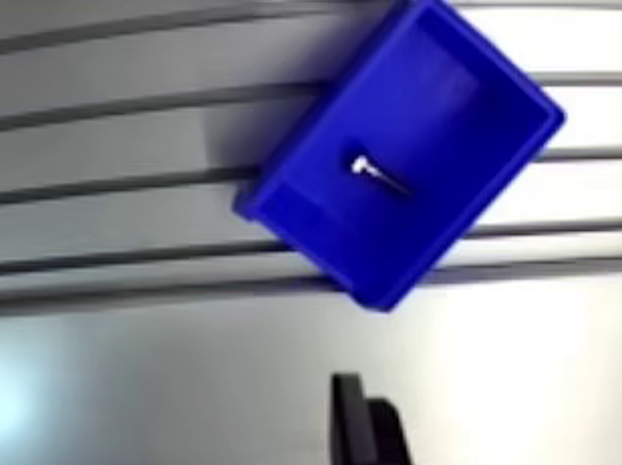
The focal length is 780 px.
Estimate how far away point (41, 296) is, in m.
0.519
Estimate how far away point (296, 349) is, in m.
0.521
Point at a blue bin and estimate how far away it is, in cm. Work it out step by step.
Pixel: (433, 109)
Edges: (329, 95), (474, 220)
Size in pixels = sqrt((474 - 329)^2 + (220 - 95)^2) = 191 px
Actual size: about 10.3 cm
Depth = focal length * actual size / size in pixels = 780 * 10.3 / 191 = 42.1 cm
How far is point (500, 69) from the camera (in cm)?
38.4
